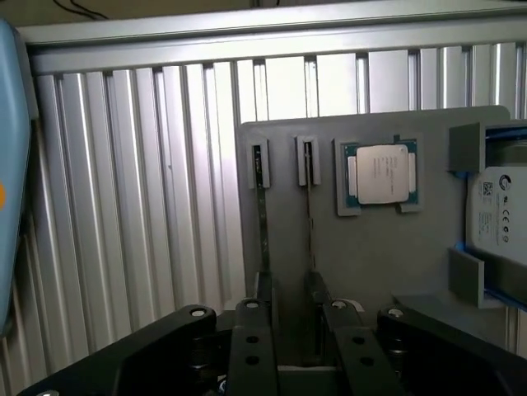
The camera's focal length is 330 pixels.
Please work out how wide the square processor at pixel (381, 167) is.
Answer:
The breadth of the square processor at pixel (381, 167) is about 38 millimeters.
